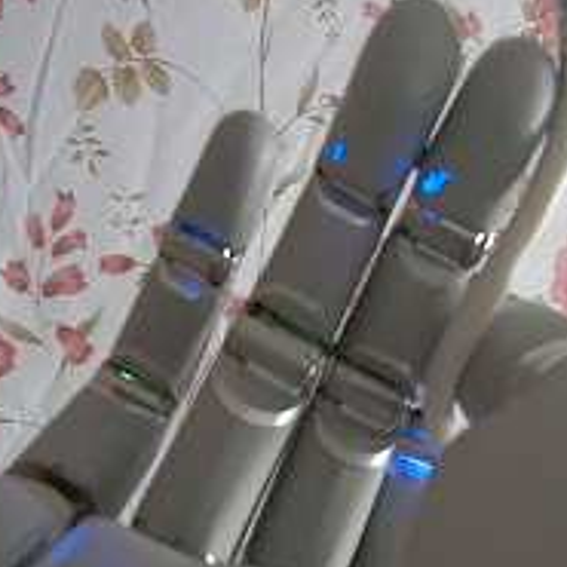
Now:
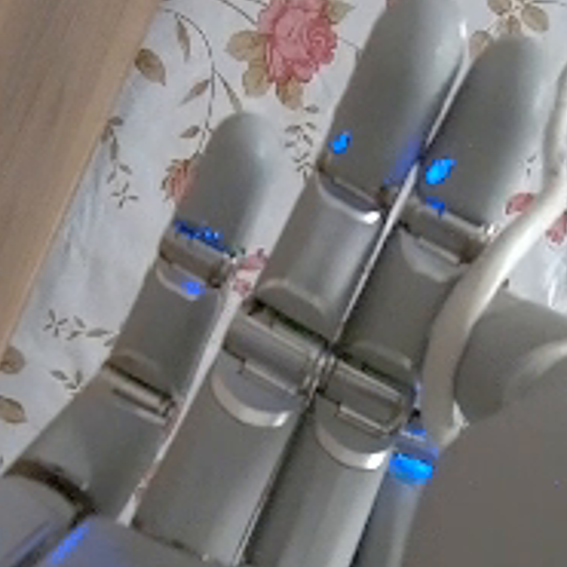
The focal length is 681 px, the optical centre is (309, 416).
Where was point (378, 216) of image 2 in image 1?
moved
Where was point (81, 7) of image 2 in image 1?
out of view
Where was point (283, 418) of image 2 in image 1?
moved
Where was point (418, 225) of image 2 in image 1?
moved
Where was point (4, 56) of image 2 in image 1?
out of view
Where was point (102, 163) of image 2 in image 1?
out of view
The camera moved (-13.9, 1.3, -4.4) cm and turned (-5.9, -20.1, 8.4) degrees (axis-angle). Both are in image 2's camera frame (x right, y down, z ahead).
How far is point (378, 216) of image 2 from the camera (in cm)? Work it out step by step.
In image 1: it moved, so can't triangulate
Estimated depth ≈ 11.0 cm
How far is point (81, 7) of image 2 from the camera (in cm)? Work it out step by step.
In image 1: out of view, so can't triangulate
Estimated depth ≈ 35.0 cm
